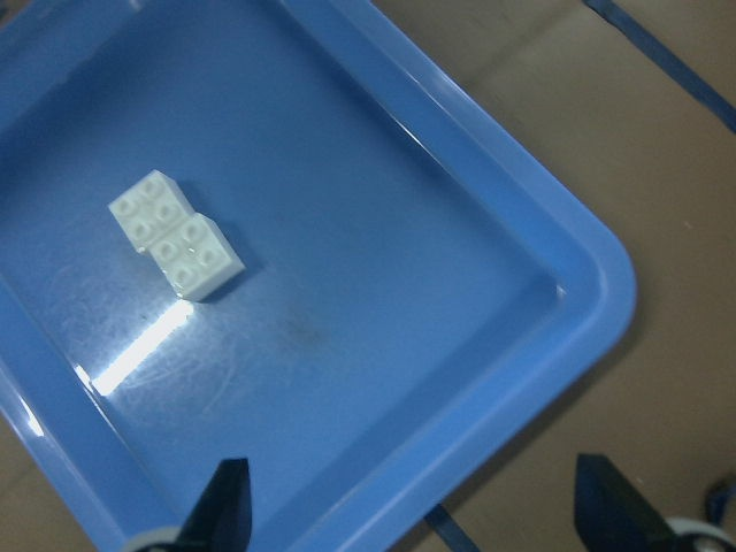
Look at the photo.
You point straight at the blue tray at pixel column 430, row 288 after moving 18 mm to the right and 39 mm up.
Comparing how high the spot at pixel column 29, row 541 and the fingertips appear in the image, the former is lower.
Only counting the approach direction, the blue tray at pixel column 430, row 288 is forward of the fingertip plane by 114 mm.
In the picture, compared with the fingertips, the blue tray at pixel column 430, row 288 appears higher.
